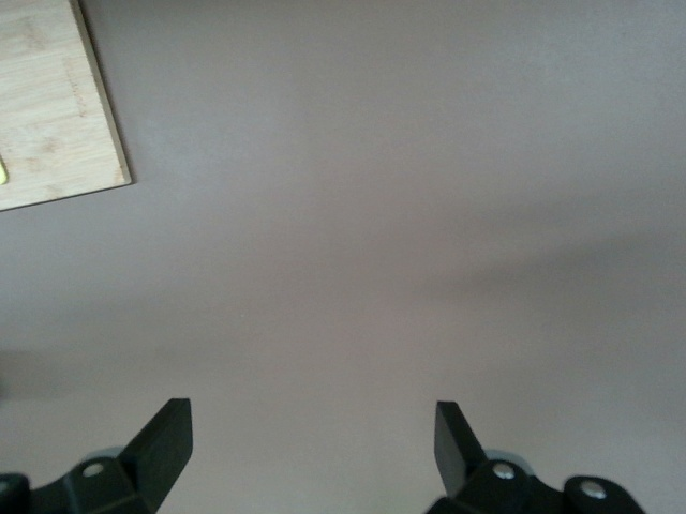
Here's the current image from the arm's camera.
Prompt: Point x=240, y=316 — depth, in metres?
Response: Roughly 0.570 metres from the viewpoint.

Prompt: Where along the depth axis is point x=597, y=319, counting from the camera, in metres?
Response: Depth: 0.548 metres.

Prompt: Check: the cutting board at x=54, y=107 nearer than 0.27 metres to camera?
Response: Nope.

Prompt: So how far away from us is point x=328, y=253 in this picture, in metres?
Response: The depth is 0.544 metres.

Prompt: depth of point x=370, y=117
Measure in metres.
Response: The camera is 0.503 metres from point x=370, y=117.

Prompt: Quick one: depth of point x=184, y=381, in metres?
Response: Point x=184, y=381 sits about 0.597 metres away.

